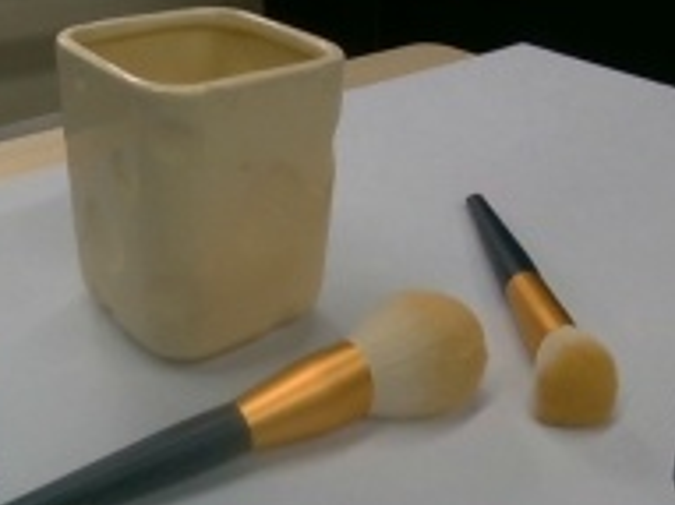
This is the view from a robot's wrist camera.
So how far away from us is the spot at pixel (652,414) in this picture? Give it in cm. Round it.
about 29 cm
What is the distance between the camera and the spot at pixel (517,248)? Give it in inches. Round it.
about 14 in
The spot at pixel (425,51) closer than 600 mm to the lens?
no
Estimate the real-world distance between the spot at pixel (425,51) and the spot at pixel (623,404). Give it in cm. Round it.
about 51 cm
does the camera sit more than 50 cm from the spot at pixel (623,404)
no
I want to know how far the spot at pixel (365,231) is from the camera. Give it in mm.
about 389 mm
